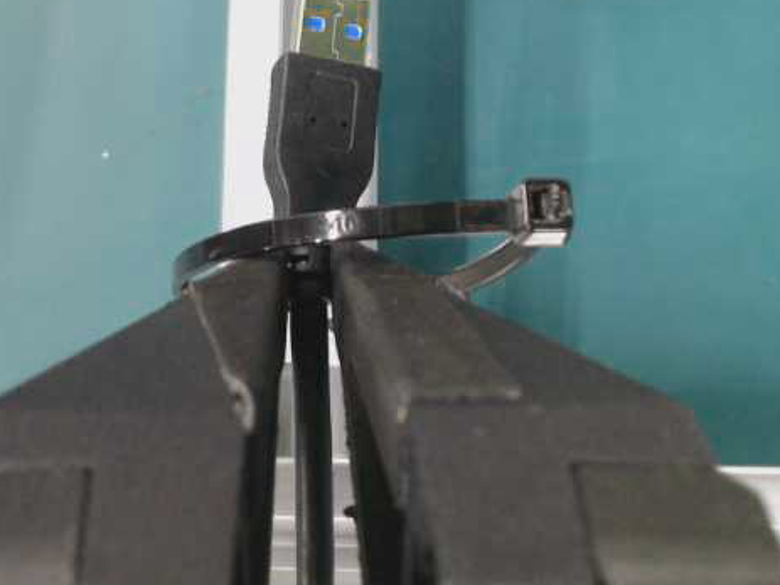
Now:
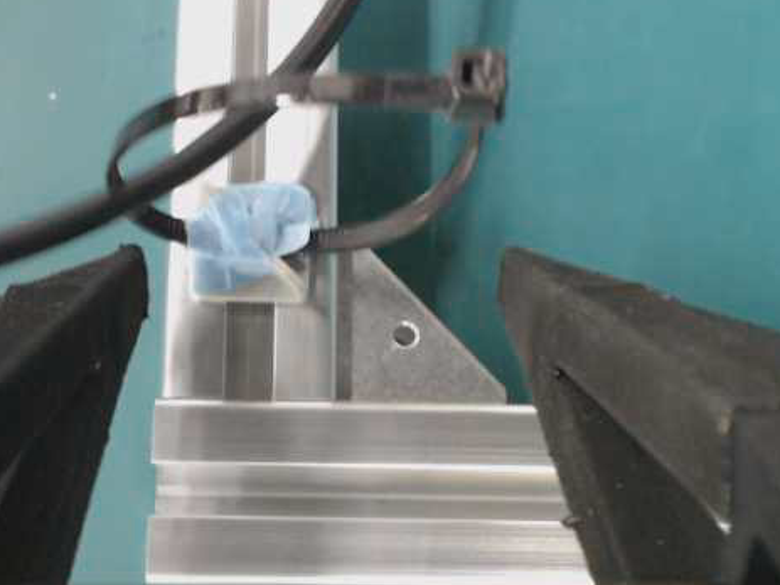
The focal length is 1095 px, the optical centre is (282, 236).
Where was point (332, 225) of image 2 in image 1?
moved
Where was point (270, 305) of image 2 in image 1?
hidden
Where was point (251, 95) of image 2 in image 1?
moved
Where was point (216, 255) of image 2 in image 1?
hidden
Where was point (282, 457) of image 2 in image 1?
hidden
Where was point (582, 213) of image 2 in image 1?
[612, 253]
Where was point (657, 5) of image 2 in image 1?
[687, 48]
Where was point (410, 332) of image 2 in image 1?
hidden
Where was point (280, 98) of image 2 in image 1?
moved
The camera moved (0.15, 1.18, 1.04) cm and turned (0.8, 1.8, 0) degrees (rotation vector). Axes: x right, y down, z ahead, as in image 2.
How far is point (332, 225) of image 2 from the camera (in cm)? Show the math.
Match in image 1: it moved, so can't triangulate
Depth by eye ≈ 19.7 cm
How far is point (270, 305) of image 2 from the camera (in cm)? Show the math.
Match in image 1: hidden, so can't triangulate
Depth by eye ≈ 19.3 cm
